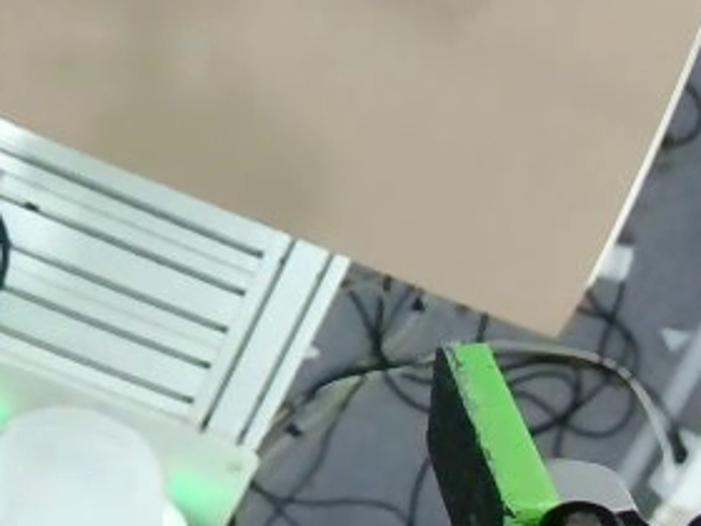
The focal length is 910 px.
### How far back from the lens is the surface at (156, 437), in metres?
0.644 m

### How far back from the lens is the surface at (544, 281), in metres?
0.524 m

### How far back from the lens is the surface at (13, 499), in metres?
0.522 m

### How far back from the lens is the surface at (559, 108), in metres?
0.493 m

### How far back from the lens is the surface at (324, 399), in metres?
1.540 m

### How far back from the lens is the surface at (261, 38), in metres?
0.442 m

